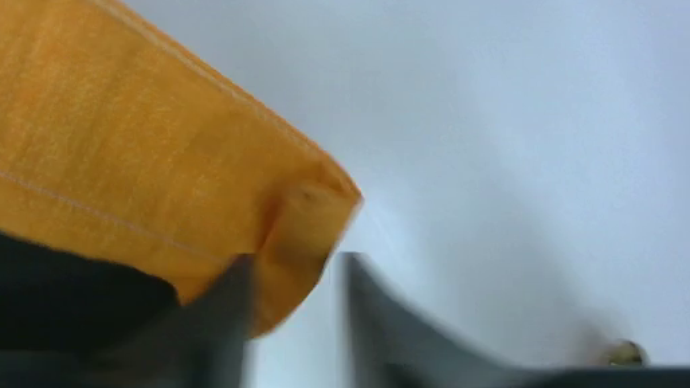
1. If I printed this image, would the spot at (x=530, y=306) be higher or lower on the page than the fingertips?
Lower
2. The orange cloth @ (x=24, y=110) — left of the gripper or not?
Yes
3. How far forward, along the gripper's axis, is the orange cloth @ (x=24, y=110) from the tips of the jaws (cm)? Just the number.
7.1
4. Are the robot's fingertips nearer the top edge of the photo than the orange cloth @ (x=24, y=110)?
No
